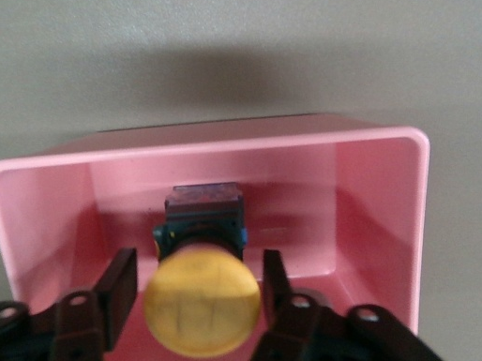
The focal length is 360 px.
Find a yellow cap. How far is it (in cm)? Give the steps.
Pixel: (203, 294)
Edges: (143, 302), (260, 302)
Size in pixels = 260 − 143 = 117 px
Actual size ≈ 3.9 cm
Depth = focal length × actual size / size in pixels = 360 × 3.9 / 117 = 12.0 cm
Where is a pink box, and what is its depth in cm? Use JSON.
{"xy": [332, 185], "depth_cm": 19.7}
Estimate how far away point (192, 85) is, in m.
0.18
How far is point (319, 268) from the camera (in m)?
0.21
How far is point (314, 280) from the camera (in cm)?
20.6
